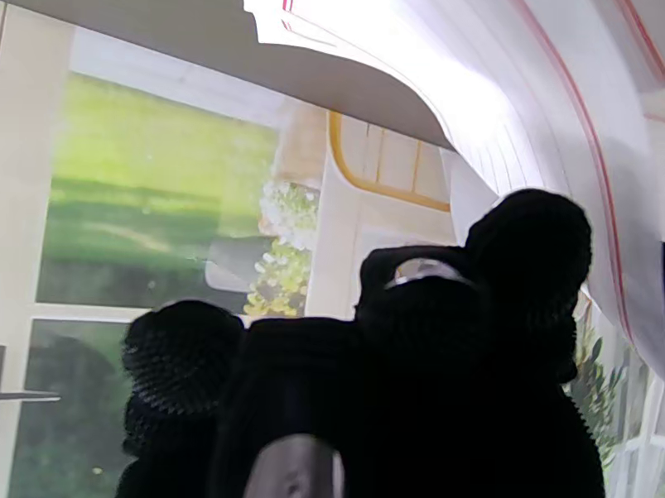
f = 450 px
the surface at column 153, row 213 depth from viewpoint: 39.2 centimetres
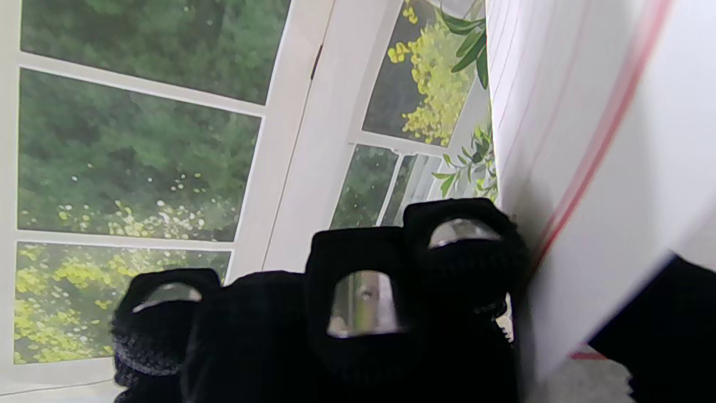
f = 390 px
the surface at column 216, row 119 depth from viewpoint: 41.3 centimetres
